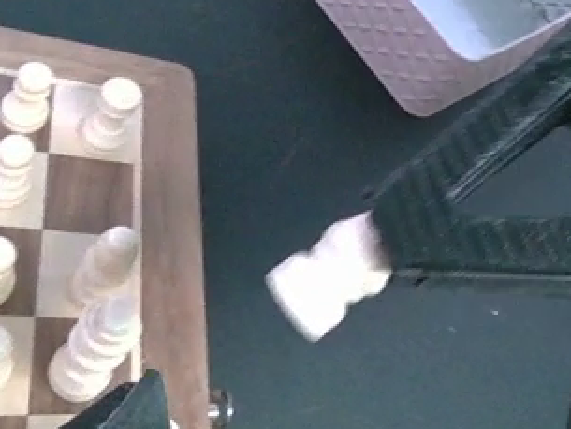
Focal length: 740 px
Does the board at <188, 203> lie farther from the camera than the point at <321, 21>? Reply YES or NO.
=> NO
